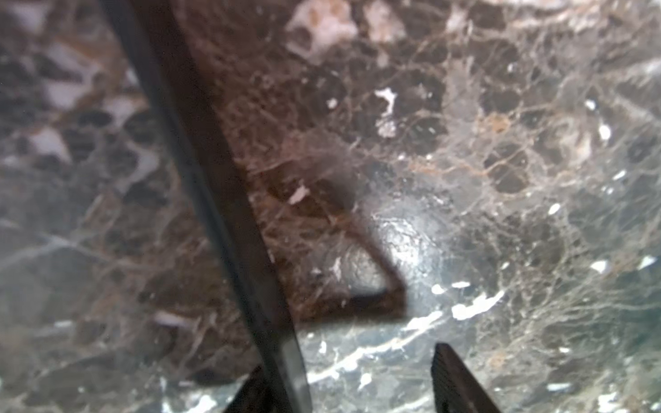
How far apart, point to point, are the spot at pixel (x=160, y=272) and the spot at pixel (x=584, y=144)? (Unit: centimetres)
approx. 13.4 cm

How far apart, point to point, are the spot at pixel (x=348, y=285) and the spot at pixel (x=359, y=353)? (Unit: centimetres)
approx. 2.7 cm

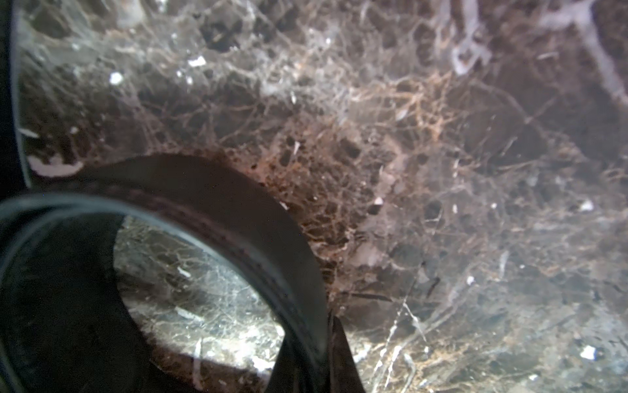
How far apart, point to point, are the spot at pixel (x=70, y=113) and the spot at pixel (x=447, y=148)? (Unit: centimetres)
approx. 12.9 cm

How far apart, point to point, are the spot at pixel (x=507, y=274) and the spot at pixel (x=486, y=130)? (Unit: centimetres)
approx. 5.4 cm

